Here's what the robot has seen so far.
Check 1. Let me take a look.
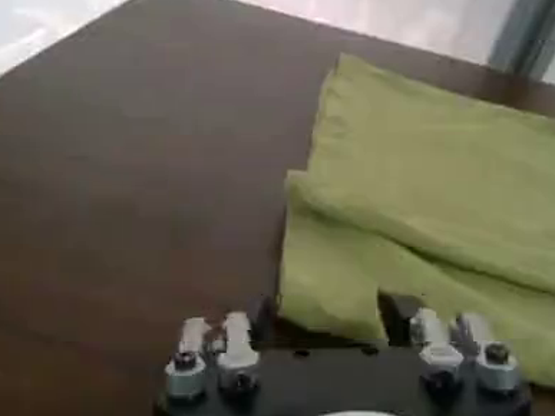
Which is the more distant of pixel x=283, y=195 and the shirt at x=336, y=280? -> That's pixel x=283, y=195.
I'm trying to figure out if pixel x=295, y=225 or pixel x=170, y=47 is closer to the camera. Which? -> That's pixel x=295, y=225.
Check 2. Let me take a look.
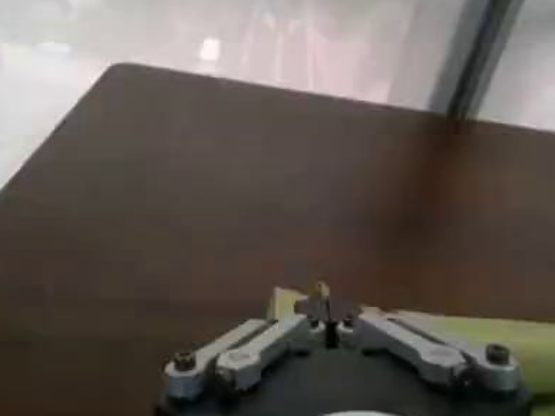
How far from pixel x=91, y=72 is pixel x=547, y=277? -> I get 76.7 cm.
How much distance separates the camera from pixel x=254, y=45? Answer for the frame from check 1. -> Approximately 50.7 cm.
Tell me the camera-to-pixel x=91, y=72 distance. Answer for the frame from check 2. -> I'd estimate 83.5 cm.
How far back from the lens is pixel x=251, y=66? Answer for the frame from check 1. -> Pixel x=251, y=66 sits about 46.2 cm away.
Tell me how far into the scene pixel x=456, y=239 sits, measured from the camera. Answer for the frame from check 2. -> It's roughly 44.5 cm from the lens.
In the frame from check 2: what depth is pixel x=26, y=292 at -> Around 34.6 cm.
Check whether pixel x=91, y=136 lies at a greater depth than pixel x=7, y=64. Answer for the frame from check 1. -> No
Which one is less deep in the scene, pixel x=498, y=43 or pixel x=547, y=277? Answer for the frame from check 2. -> Pixel x=547, y=277 is the nearer one.
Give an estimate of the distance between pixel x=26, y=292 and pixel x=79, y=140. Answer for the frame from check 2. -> They're about 21.3 cm apart.
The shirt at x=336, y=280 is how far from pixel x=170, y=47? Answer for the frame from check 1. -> My estimate is 31.7 cm.
